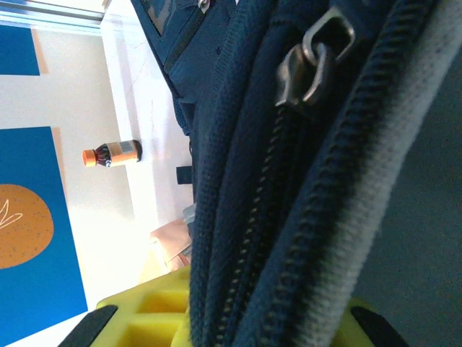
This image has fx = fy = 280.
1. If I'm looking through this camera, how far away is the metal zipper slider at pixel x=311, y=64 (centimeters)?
5.6 centimeters
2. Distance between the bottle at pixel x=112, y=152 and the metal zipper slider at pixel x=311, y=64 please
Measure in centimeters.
51.6 centimeters
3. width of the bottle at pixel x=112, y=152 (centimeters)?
4.3 centimeters
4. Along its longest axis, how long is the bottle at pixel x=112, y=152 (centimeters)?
10.5 centimeters
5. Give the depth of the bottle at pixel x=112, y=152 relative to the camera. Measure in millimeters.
518 millimeters
